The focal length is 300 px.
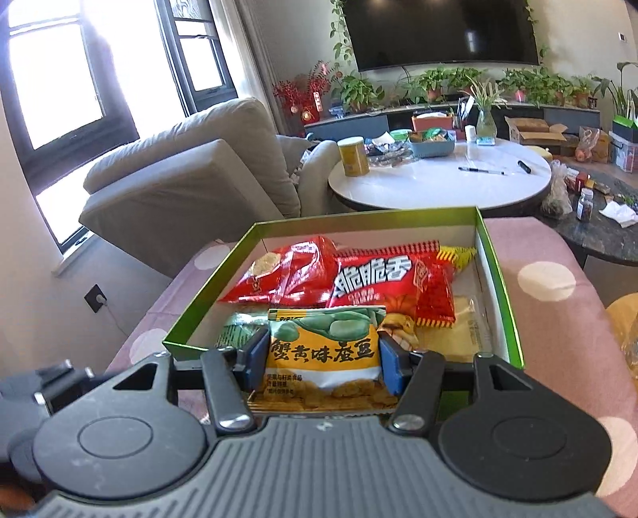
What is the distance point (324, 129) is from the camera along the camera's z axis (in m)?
2.189

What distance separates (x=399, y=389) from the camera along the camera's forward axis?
9.3cm

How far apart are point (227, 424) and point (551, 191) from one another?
35.53 inches

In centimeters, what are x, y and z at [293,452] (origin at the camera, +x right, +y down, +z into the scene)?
(-0.5, 3.5, 4.8)

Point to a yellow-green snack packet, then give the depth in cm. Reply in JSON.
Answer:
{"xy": [323, 351], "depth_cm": 12.4}

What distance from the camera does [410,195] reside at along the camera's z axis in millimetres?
721

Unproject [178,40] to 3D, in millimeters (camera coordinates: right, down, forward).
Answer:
(-941, -1474, 1353)

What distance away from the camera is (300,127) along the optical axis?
226.5cm

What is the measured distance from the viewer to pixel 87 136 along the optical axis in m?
0.899

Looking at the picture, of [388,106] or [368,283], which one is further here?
[388,106]

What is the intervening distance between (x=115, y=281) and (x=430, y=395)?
128.9cm

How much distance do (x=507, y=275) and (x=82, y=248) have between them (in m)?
1.255

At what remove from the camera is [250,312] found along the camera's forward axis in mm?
275

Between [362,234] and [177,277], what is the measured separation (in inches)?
12.44

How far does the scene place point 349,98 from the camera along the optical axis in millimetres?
2028

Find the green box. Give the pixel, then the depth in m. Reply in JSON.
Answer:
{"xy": [502, 287], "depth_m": 0.185}

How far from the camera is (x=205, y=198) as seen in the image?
0.543 m

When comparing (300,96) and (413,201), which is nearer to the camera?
(413,201)

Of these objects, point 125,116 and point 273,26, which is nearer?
point 125,116
